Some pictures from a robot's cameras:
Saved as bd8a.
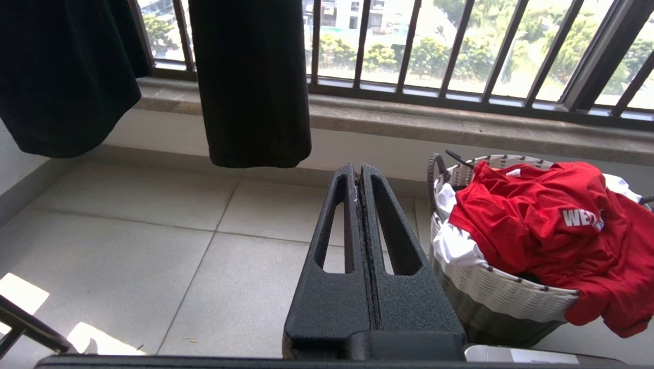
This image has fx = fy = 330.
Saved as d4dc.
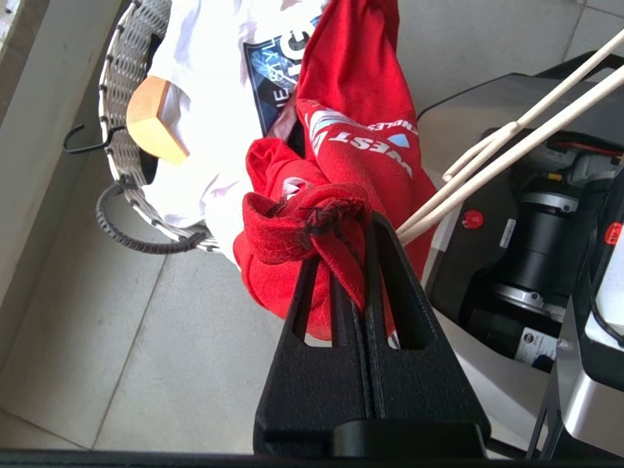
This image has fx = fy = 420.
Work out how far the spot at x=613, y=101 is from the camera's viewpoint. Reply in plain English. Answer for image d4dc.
Looking through the camera, the spot at x=613, y=101 is about 56.4 cm away.
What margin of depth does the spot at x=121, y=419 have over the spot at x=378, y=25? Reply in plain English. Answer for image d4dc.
The depth offset of the spot at x=121, y=419 relative to the spot at x=378, y=25 is 36.6 cm.
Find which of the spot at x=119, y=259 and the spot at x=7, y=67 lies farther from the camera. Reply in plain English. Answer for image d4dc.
Of the spot at x=119, y=259 and the spot at x=7, y=67, the more distant from the viewpoint is the spot at x=119, y=259.
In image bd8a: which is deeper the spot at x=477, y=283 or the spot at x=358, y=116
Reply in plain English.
Of the spot at x=477, y=283 and the spot at x=358, y=116, the one farther from the camera is the spot at x=358, y=116.
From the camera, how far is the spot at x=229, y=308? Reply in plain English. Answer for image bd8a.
The range from the camera to the spot at x=229, y=308 is 77.5 cm.
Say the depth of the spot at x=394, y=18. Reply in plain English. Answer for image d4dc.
Measured from the camera, the spot at x=394, y=18 is 50.0 cm away.
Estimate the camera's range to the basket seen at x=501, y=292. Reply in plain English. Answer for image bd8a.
The range from the camera to the basket seen at x=501, y=292 is 53.5 cm.
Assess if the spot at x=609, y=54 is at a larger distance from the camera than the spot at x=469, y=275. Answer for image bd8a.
Yes
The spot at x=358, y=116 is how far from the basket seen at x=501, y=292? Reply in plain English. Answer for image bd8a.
distance from the basket seen at x=501, y=292 to the spot at x=358, y=116 is roughly 58.4 cm
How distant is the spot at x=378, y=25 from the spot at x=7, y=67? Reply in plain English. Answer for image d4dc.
Measured in 3D, the distance from the spot at x=7, y=67 to the spot at x=378, y=25 is 54.1 cm.
